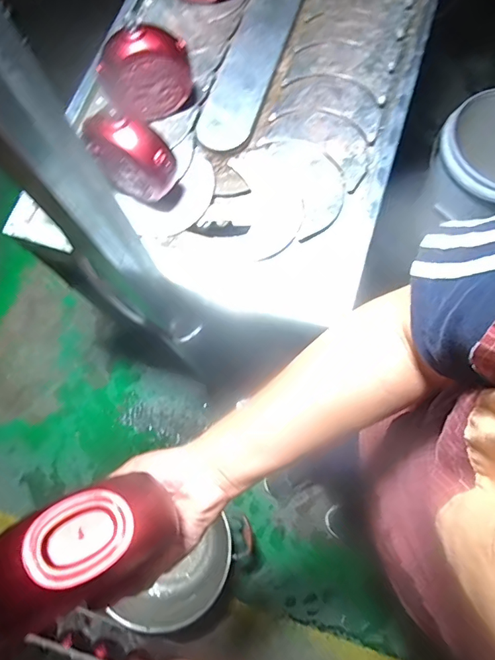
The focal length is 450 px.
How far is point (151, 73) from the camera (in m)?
0.665
